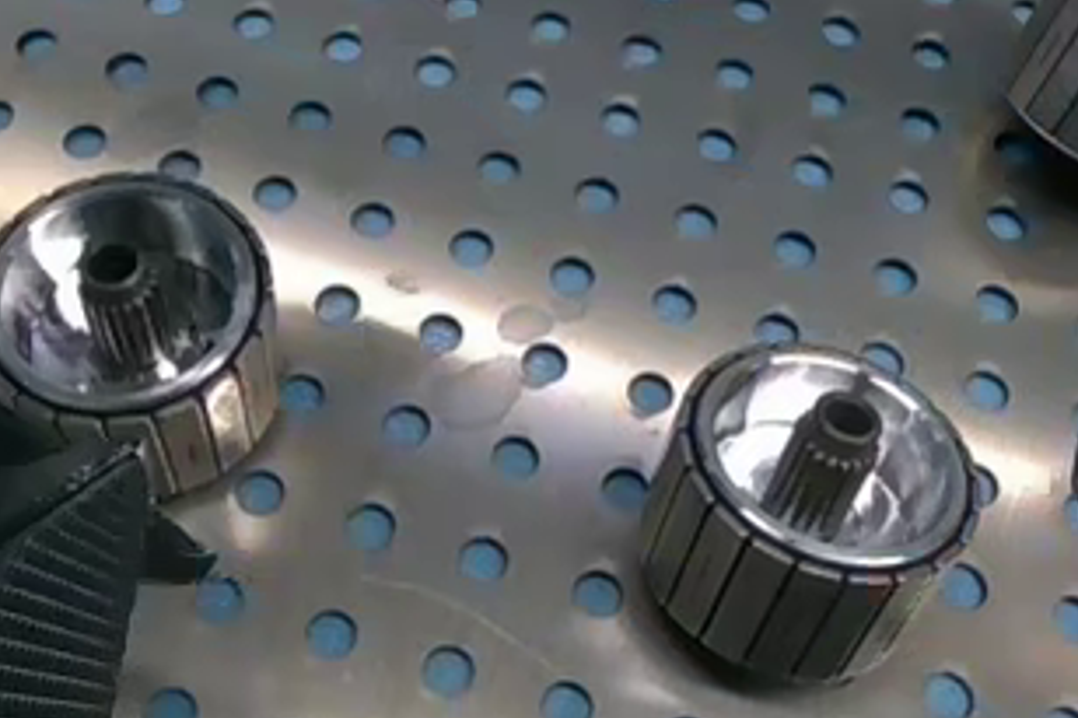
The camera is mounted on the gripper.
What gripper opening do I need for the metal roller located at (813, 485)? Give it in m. Roughly 0.035m
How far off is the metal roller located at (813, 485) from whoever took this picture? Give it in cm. Roughly 16.7cm
